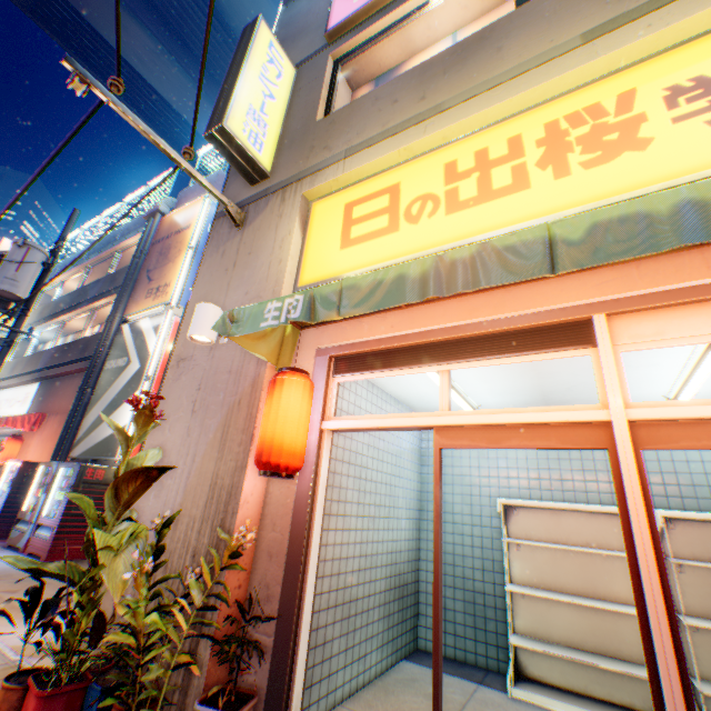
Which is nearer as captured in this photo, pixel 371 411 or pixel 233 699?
pixel 233 699

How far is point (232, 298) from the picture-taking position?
4496 mm

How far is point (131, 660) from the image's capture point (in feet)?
8.59

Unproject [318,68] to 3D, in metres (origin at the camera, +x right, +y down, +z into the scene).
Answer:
(-0.61, -4.67, 5.78)

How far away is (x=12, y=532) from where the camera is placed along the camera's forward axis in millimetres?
8898

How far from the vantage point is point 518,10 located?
148 inches

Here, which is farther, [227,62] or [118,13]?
[227,62]

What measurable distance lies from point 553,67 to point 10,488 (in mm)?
14704

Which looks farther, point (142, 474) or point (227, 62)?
point (227, 62)

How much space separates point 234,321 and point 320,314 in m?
0.94

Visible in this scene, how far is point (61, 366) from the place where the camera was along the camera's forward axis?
13898mm

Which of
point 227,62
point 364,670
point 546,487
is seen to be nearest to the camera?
point 364,670

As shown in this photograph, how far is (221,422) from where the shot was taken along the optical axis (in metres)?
3.71

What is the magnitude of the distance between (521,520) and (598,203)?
3.95 metres

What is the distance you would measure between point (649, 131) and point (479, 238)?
4.50 ft

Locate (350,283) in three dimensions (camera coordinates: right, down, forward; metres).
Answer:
(-0.03, -0.49, 2.43)

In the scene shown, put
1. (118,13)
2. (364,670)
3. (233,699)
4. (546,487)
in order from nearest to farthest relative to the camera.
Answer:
1. (233,699)
2. (118,13)
3. (364,670)
4. (546,487)

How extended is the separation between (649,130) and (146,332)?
11.9 meters

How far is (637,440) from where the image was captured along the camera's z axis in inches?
86.6

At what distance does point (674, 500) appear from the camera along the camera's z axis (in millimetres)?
4184

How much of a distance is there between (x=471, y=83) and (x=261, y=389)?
12.6 ft

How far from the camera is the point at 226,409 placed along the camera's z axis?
3.75 metres

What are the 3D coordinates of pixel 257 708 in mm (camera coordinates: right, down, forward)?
(-745, 2672, 2693)
